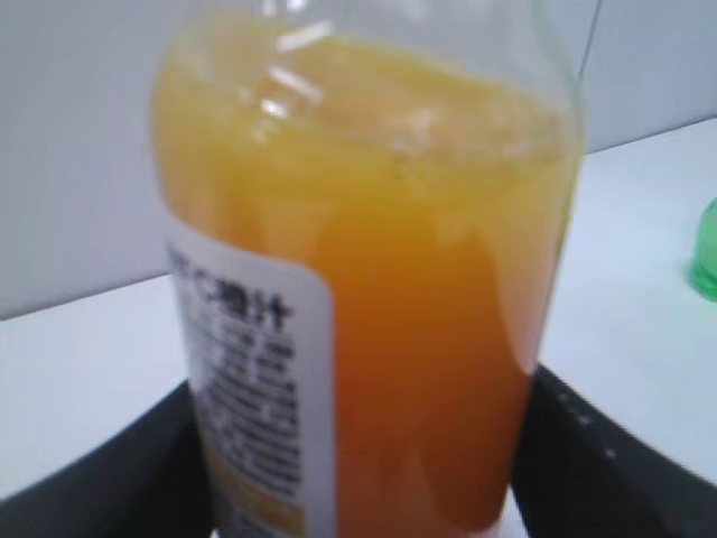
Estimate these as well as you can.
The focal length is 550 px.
The surface at (607,390) — depth? Give it in cm. Reply in plain English. -> About 24.4 cm.
Quick one: depth of the surface at (11,234)? Give it in cm. Reply in plain English. -> Approximately 25.5 cm.
Estimate the distance between the camera and the surface at (77,241). Give it in cm. Reply in plain English. -> 27.3 cm.
How far is the surface at (607,390) located from the surface at (77,241)? Give it in cm. Reply in plain English. -> It's about 25.8 cm.
